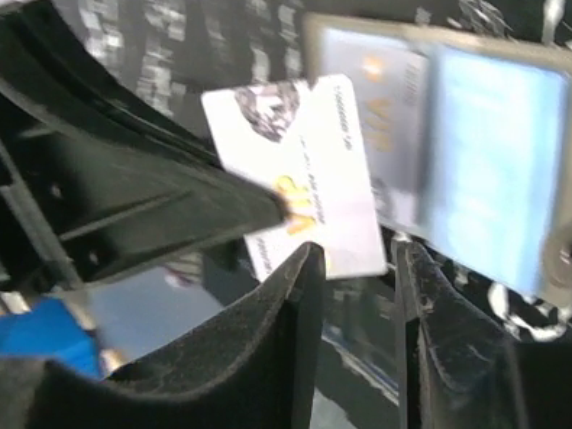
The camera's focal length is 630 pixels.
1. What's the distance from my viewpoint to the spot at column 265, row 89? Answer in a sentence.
The camera is 22.5 cm from the spot at column 265, row 89.
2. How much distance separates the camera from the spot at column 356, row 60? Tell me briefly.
About 29.7 cm.
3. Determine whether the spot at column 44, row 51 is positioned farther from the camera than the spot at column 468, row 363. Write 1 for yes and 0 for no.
1
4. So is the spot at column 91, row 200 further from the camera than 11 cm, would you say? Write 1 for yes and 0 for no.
1
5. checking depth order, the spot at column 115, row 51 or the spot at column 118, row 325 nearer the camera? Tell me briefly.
The spot at column 115, row 51, I think.
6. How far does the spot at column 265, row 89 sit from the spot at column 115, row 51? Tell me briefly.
37.6 cm or so.
